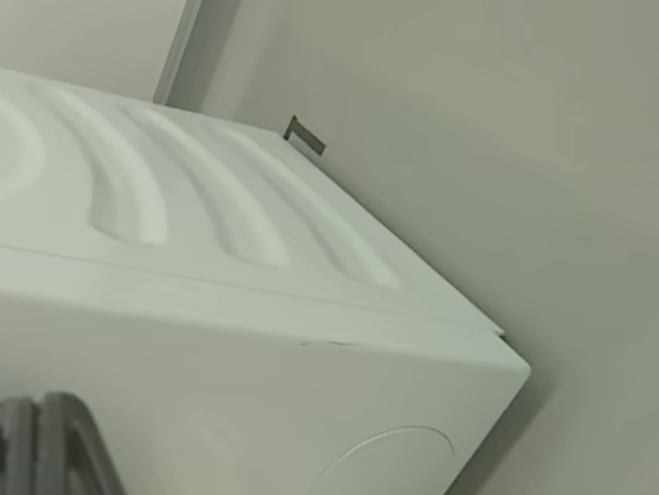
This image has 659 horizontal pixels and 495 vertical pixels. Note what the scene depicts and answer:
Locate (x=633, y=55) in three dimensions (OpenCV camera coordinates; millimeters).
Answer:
(185, -123, 625)

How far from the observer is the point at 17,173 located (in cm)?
47.9

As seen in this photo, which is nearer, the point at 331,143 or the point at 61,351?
the point at 61,351

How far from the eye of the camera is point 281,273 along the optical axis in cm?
52.5

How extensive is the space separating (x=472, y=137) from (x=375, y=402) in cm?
26.2

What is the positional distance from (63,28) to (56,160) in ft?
1.62

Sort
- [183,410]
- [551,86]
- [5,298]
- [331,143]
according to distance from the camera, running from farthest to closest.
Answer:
[331,143], [551,86], [183,410], [5,298]

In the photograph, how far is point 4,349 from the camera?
409 millimetres

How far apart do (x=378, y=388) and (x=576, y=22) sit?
30.5 cm

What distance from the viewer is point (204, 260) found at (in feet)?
1.62

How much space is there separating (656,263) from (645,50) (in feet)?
0.47

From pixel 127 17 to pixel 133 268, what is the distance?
62.2 centimetres

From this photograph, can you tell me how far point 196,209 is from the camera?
0.54 meters

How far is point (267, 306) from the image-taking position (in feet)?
1.62

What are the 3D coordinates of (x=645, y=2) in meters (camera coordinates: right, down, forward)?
(0.193, -0.157, 0.630)

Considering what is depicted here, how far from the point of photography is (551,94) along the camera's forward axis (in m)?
0.67

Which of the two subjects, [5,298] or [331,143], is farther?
[331,143]

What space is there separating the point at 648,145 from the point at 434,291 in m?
0.15

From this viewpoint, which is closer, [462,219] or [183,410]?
[183,410]

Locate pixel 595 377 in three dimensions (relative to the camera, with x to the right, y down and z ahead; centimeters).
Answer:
(15.9, 8.3, 58.8)

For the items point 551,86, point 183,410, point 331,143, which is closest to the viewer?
point 183,410

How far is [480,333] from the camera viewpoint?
59.4 cm

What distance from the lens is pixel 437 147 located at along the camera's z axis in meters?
0.75
